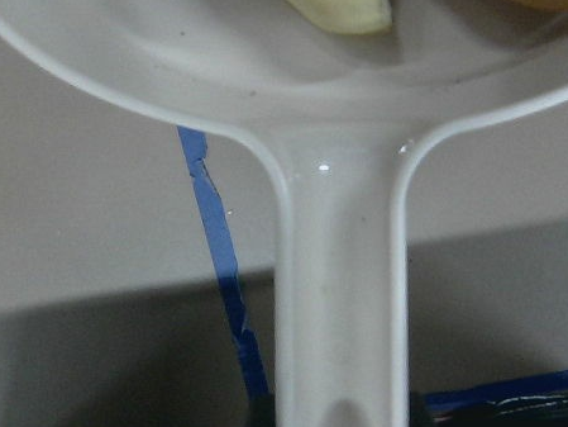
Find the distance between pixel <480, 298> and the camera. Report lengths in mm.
244mm
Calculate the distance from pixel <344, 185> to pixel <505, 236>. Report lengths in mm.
123mm
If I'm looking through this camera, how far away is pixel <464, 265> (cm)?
24.0cm
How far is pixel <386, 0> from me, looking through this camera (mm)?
183mm
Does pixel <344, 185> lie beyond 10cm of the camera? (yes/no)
Yes
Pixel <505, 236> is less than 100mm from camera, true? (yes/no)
No
